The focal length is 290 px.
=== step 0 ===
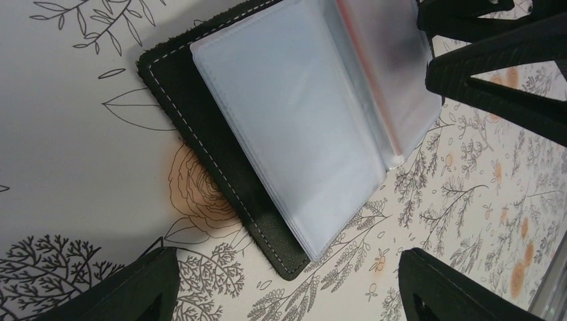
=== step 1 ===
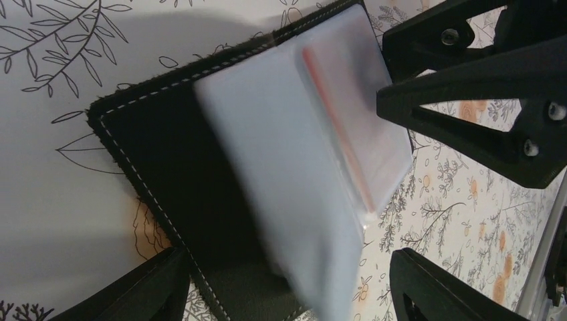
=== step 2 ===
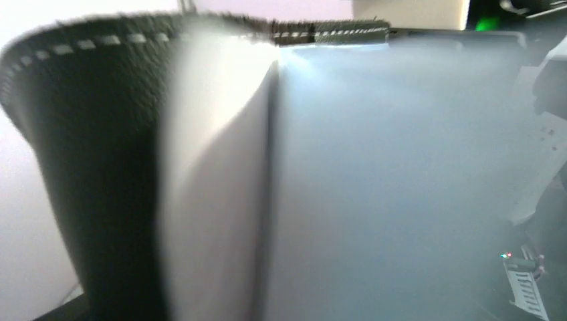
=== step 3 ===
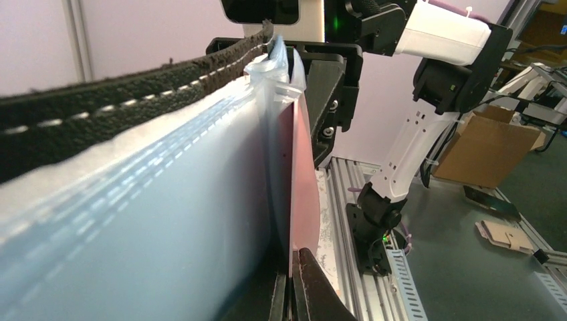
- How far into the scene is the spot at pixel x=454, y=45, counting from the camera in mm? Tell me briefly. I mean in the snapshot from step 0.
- The spot at pixel x=454, y=45 sits 202 mm from the camera.
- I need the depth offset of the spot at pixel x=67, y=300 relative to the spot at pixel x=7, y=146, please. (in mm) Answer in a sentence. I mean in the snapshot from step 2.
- How much farther the spot at pixel x=67, y=300 is than the spot at pixel x=7, y=146 from the camera: 136 mm.
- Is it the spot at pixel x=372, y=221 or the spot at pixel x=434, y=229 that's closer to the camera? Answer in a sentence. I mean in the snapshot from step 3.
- Of the spot at pixel x=372, y=221 and the spot at pixel x=434, y=229, the camera is closer to the spot at pixel x=372, y=221.
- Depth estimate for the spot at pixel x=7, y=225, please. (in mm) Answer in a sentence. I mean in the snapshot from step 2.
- From the lens, the spot at pixel x=7, y=225 is about 444 mm away.
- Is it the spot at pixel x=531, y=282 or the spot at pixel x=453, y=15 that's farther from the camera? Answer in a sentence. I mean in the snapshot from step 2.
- Between the spot at pixel x=531, y=282 and the spot at pixel x=453, y=15, the one lying at greater depth is the spot at pixel x=531, y=282.
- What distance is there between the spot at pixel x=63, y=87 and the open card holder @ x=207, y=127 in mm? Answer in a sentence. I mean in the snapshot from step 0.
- In the real scene, the spot at pixel x=63, y=87 and the open card holder @ x=207, y=127 are separated by 41 mm, point to point.
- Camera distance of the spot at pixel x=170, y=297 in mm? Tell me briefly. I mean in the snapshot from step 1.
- The depth of the spot at pixel x=170, y=297 is 84 mm.
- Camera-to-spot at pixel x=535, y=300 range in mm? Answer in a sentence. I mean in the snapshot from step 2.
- The distance from the camera to the spot at pixel x=535, y=300 is 524 mm.
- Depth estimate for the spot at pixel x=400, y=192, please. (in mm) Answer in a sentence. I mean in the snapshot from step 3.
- From the lens, the spot at pixel x=400, y=192 is about 549 mm away.
